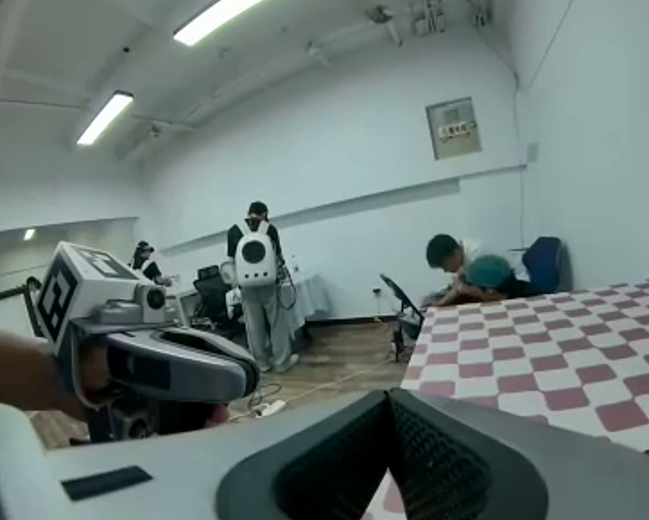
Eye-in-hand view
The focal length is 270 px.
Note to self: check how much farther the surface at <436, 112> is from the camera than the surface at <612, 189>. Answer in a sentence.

Depth difference is 5.0ft.

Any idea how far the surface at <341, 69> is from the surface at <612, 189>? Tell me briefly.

9.5ft or so.

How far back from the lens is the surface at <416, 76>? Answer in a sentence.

It's about 7.7ft away.

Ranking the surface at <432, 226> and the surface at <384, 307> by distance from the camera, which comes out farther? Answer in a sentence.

The surface at <384, 307> is deeper.

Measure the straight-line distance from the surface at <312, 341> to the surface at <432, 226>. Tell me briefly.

Approximately 6.1ft.

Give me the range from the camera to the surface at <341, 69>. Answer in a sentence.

Its depth is about 8.9ft.

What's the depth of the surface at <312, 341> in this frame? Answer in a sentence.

I'd estimate 10.1ft.

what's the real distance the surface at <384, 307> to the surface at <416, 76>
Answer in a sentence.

I get 8.5ft.

